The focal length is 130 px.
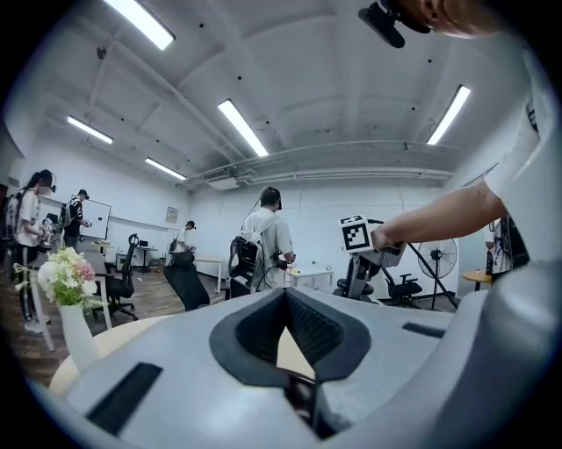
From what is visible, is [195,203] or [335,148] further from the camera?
[195,203]

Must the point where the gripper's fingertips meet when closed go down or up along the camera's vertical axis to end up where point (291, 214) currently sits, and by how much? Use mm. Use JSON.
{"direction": "up", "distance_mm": 272}

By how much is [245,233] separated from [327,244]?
2342 mm

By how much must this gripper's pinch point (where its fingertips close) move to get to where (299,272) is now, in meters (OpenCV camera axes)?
(0.272, 0.771, 2.015)

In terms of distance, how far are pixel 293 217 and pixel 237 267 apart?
2.383 meters

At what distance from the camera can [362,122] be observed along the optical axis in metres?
2.273

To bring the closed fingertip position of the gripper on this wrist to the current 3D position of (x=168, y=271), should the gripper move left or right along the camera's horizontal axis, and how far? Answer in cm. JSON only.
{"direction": "left", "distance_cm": 109.1}

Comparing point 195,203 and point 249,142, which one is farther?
point 195,203

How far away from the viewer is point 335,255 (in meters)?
2.808

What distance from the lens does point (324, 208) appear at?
123.13 inches

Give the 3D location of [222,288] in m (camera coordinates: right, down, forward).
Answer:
(-0.714, 0.794, 1.418)

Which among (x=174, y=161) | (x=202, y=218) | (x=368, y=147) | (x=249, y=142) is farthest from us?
(x=202, y=218)

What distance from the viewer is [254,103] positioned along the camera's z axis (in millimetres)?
2005

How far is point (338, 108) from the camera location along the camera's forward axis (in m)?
2.068

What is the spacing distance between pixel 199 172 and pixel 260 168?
7.170ft

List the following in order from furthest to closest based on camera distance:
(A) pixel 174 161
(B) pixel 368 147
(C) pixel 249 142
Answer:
1. (A) pixel 174 161
2. (B) pixel 368 147
3. (C) pixel 249 142

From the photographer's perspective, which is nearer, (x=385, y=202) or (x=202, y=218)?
(x=385, y=202)

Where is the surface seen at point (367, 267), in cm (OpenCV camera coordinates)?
(19.5, 10.1, 26.5)

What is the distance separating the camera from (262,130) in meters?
2.599

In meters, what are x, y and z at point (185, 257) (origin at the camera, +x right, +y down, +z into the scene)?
(-1.075, 0.385, 1.266)

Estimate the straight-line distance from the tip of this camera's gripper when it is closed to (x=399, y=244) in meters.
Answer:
0.295

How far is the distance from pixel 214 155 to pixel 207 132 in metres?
0.960

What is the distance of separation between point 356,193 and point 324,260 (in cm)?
179.9

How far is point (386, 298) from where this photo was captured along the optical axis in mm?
2161

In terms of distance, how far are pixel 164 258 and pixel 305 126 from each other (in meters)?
5.898

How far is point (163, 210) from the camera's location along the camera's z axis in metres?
3.733

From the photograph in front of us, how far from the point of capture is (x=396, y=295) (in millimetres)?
1776
